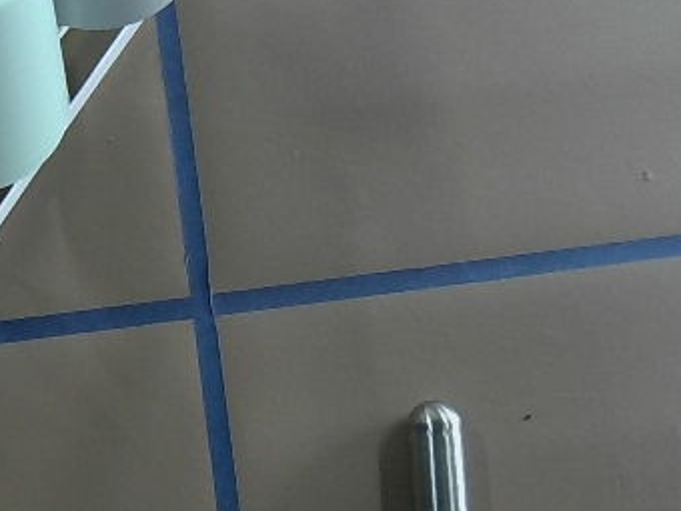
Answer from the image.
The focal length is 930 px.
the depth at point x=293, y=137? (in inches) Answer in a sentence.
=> The z-distance from the camera to point x=293, y=137 is 16.3 in.
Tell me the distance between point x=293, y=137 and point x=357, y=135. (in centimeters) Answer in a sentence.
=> The distance from point x=293, y=137 to point x=357, y=135 is 2.9 cm.
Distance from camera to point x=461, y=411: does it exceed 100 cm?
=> nope
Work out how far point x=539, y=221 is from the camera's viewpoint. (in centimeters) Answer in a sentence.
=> In this image, the depth of point x=539, y=221 is roughly 42.6 cm.
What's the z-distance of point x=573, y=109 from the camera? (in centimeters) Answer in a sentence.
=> Point x=573, y=109 sits 43.3 cm from the camera.
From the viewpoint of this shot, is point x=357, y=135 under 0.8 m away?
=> yep
